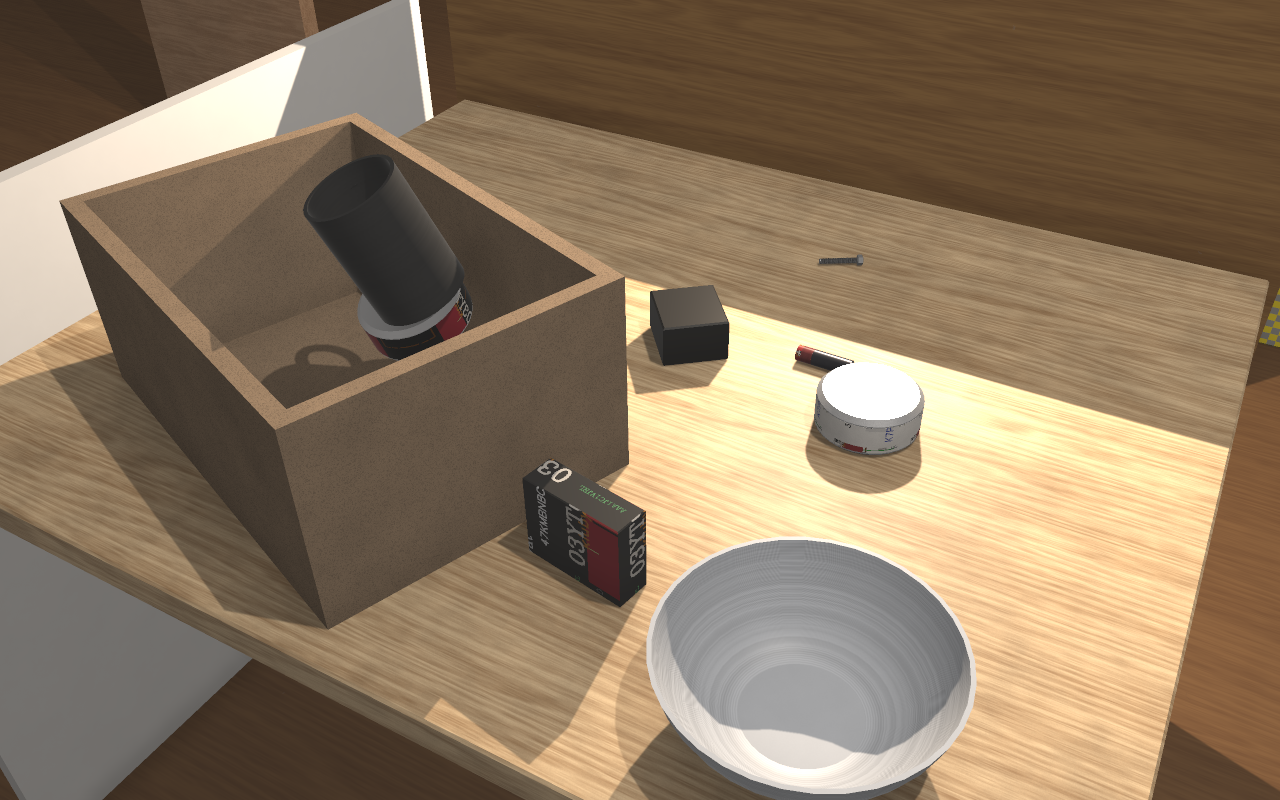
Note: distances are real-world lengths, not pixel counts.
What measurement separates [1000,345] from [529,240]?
445mm

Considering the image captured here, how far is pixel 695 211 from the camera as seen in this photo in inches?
47.77

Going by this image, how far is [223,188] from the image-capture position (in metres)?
0.946

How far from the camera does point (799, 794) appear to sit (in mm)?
577

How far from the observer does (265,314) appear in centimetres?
102.8

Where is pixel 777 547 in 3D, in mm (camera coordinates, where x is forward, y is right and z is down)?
(721, 88, 95)

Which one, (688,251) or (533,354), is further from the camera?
(688,251)

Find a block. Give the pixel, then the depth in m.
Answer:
(689, 325), 0.963 m

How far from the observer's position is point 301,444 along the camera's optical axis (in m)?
0.661

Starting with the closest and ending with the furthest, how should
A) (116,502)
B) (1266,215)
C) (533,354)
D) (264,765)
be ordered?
(533,354) → (116,502) → (1266,215) → (264,765)

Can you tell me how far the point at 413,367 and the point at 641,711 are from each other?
0.254 m

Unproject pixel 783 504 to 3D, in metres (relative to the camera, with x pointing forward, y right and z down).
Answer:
(0.839, 0.107, 0.078)

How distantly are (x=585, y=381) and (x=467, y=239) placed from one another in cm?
18.9

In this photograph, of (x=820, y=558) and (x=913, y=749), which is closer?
(x=913, y=749)

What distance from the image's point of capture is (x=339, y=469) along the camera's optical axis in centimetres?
68.8

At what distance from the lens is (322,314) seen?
1051 mm

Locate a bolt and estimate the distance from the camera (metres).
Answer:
(842, 260), 1.115 metres

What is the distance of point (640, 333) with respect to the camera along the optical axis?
1025 mm

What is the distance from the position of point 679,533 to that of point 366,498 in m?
0.229
